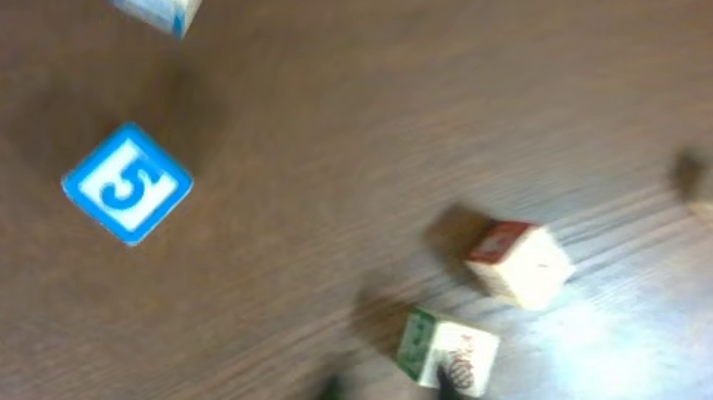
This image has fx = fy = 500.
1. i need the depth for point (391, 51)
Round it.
24 cm from the camera.
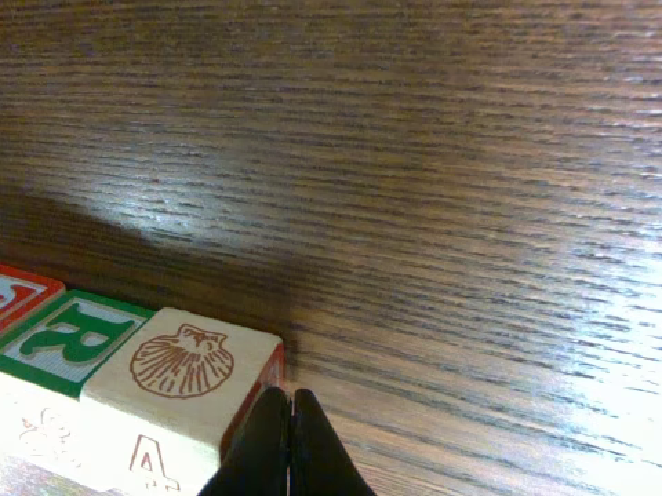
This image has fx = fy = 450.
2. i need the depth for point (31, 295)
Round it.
10 cm from the camera.
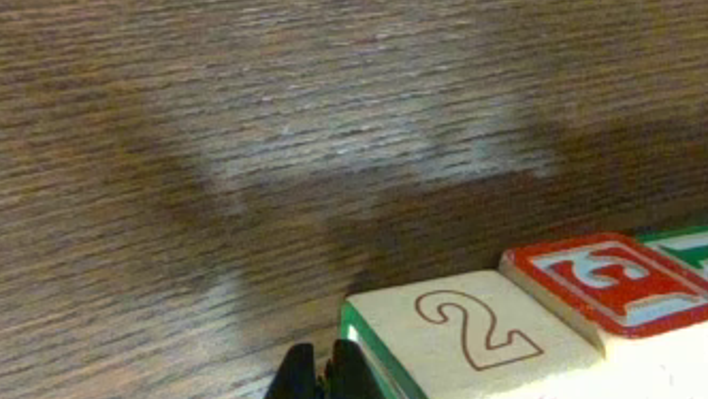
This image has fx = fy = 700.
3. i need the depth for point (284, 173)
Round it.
11 cm from the camera.
